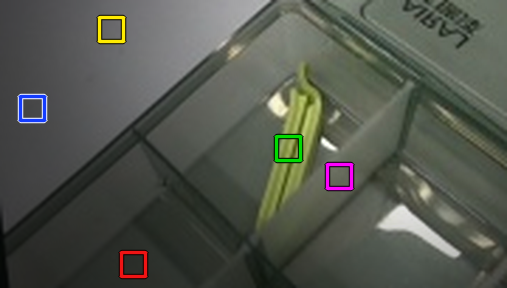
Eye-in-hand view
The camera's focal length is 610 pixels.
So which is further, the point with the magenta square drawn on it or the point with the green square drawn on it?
the point with the green square drawn on it
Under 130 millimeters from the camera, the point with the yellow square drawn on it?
no
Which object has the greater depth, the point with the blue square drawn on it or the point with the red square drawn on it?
the point with the blue square drawn on it
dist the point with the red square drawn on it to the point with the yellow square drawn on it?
98 millimeters
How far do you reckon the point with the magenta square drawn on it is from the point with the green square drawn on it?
34 millimeters
